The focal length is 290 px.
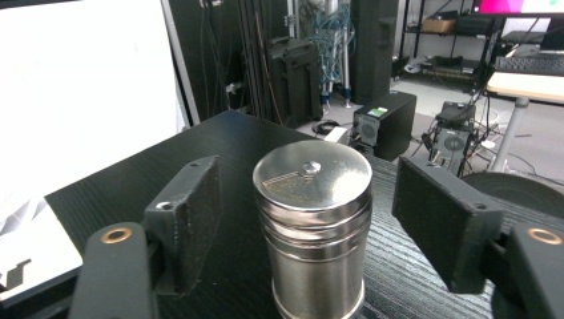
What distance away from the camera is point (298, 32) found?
7.554 ft

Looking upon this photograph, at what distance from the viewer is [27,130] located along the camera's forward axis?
4.324ft

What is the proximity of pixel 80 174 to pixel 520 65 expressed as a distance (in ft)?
6.691

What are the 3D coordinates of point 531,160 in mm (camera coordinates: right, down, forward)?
(1466, 10, 1683)

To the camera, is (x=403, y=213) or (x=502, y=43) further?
(x=502, y=43)

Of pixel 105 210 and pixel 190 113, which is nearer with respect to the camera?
pixel 105 210

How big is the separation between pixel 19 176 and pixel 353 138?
167.0cm

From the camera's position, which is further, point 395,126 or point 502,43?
point 502,43

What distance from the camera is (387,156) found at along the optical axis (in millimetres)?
1677

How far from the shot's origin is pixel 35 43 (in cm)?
126.1

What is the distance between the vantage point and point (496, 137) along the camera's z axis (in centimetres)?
183.7

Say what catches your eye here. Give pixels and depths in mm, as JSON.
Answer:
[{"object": "tin", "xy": [313, 225], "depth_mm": 89}]

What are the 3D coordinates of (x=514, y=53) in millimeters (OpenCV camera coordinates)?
(940, -424, 1160)

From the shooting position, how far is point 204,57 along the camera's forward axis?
72.83 inches

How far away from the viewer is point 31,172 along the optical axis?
4.501 ft

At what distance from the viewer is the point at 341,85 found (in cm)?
238.6

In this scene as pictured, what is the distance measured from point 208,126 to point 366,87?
2.186 m

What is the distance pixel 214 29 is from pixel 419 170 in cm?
198.0
